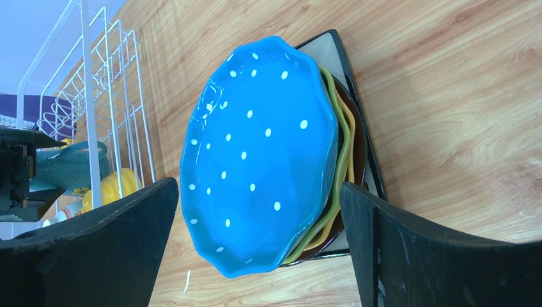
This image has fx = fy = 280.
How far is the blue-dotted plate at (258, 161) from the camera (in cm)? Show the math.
Real size: about 18.1 cm
Edge pixels: (235, 276), (282, 40)
Size in pixels = sqrt((282 - 235)^2 + (276 - 40)^2) = 241 px
Distance from the camera = focal length * real size / size in pixels = 280 * 18.1 / 241 = 21.0 cm
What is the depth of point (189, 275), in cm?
37.2
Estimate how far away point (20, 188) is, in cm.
33.5
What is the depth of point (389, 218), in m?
0.090
